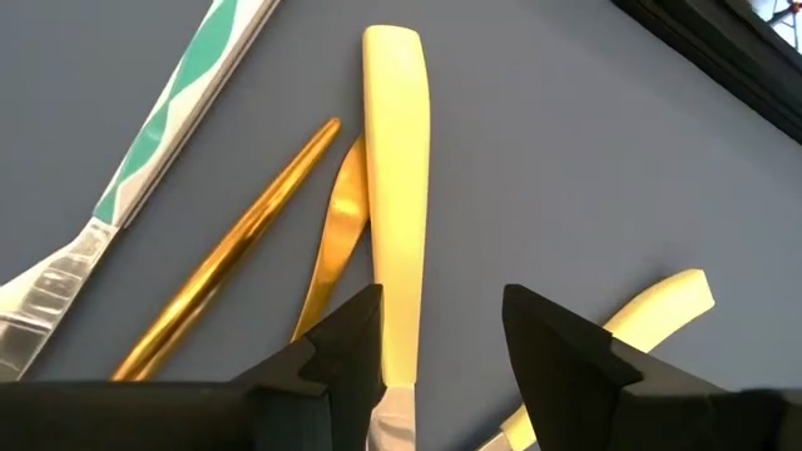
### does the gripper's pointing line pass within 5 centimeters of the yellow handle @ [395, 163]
yes

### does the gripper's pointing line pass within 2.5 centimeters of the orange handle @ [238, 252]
no

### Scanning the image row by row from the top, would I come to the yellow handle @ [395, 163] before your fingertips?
yes

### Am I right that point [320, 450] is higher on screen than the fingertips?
no

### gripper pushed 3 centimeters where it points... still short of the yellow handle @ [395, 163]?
no

